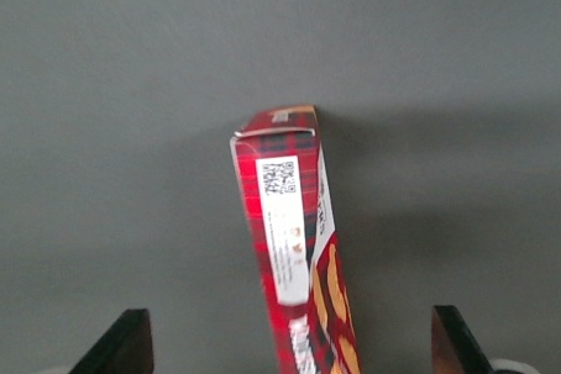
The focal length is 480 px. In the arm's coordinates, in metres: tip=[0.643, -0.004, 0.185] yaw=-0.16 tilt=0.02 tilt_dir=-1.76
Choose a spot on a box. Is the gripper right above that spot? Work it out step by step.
Box: pixel (295, 237)
Where the gripper would land: (296, 244)
Error right in the image ≈ 0.001 m
Error up in the image ≈ 0.003 m
Image right, in the arm's axes = (cos(yaw), sin(yaw)) = (cos(-0.16), sin(-0.16)) = (0.987, -0.159)
Image up, in the arm's axes = (-sin(yaw), cos(yaw)) = (0.159, 0.987)
Move = error right × image right + error up × image up = 0.001 × (0.987, -0.159) + 0.003 × (0.159, 0.987) = (0.001, 0.003) m
Goal = tip + move = (0.643, -0.004) + (0.001, 0.003) = (0.644, -0.001) m
Length of the move = √(0.001² + 0.003²) = 0.003 m
Lined up (within 0.02 m)? 0.003 < 0.02, so yes
